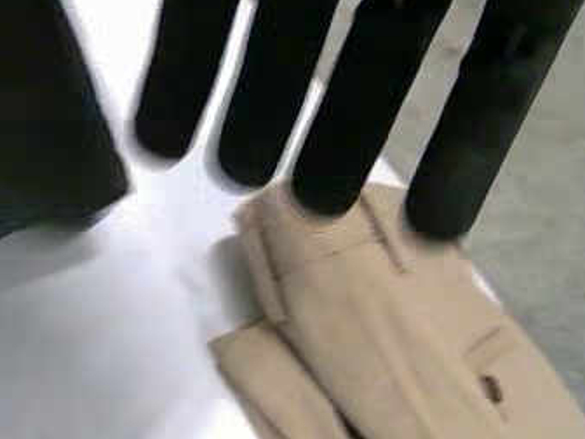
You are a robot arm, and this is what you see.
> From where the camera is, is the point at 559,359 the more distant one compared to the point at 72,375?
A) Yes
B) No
A
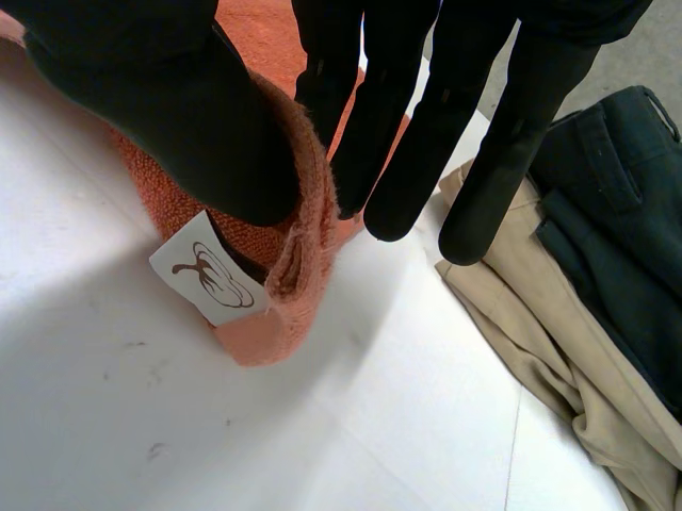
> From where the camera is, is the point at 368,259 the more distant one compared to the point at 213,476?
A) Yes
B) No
A
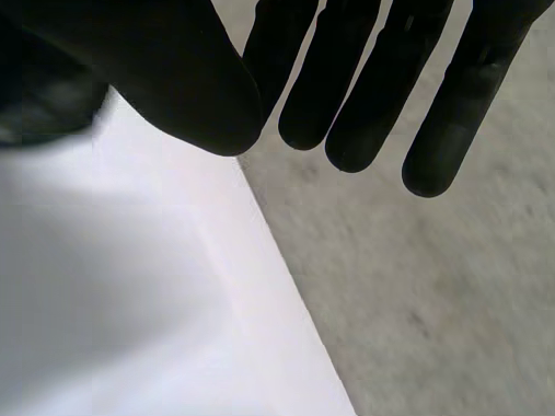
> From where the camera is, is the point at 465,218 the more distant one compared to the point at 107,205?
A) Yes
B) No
A
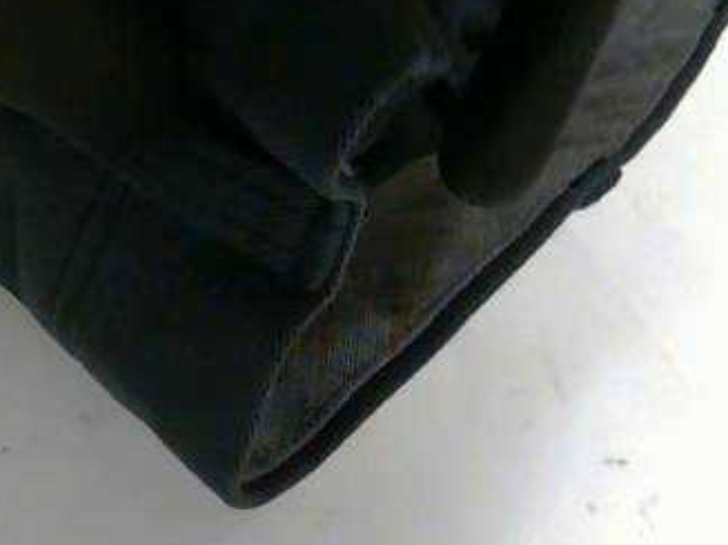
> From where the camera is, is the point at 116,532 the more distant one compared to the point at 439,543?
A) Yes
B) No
B
